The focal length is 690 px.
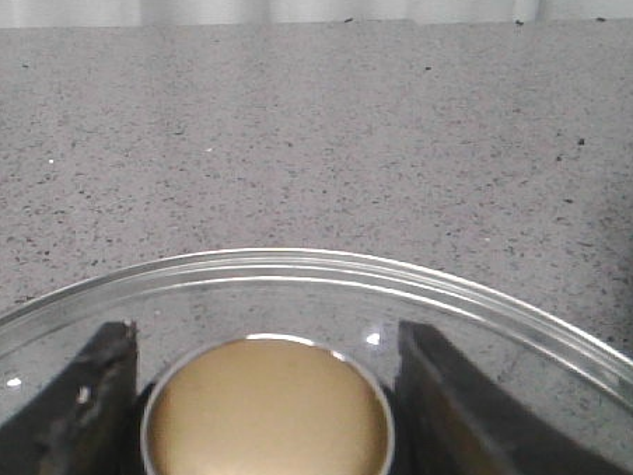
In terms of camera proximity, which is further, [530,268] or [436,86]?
[436,86]

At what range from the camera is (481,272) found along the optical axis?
26.2 cm

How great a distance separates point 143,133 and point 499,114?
0.195 m

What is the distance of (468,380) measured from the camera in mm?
95

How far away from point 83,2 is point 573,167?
13.86 inches

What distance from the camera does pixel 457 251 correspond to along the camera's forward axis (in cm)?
27.3

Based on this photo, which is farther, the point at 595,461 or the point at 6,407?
the point at 6,407

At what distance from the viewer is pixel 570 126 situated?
0.379 meters

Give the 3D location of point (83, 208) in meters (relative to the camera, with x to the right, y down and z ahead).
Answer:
(-0.099, -0.012, 0.287)

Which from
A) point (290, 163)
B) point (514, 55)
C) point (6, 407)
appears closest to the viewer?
point (6, 407)

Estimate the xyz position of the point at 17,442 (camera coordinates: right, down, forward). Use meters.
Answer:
(-0.032, 0.022, 0.073)

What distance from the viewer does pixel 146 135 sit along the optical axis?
35.0 cm

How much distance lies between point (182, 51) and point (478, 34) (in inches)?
8.48

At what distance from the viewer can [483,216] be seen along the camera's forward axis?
0.297 metres

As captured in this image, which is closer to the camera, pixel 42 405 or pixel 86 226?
pixel 42 405

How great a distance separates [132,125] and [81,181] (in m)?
0.063

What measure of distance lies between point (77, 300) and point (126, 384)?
0.149 metres

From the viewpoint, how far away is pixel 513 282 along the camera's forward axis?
258mm

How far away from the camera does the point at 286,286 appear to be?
0.815 feet

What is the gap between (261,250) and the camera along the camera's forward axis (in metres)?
0.264

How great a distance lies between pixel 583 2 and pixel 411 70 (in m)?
0.195

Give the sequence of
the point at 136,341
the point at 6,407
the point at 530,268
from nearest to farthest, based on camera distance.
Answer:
the point at 136,341 < the point at 6,407 < the point at 530,268

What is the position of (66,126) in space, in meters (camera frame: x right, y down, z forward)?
(-0.131, -0.058, 0.354)
